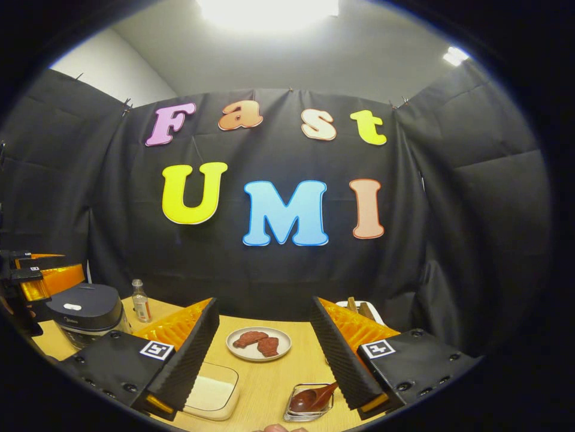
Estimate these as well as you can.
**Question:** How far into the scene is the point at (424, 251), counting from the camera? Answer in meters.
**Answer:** 0.784 m

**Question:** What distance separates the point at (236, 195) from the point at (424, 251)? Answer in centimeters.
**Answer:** 97.1 cm

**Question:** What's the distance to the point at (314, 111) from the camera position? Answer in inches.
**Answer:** 36.7 in

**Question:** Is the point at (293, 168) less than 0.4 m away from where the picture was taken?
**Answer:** no

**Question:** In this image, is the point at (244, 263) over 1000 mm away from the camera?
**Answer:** no

